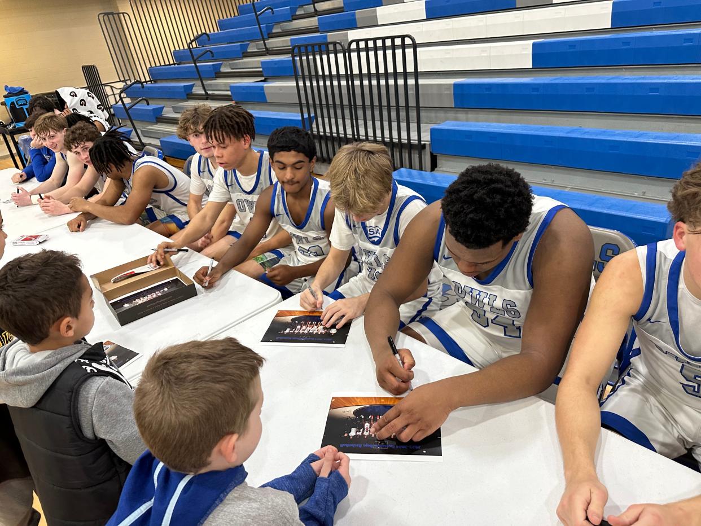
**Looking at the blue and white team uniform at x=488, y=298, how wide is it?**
Approx. 0.50 m.

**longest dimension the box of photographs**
Approx. 0.32 m.

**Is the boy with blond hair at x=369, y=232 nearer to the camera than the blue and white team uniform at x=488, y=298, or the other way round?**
The blue and white team uniform.

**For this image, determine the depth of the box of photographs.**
Approx. 1.92 m.

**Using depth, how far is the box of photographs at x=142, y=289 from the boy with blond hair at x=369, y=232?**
Approx. 0.78 m.

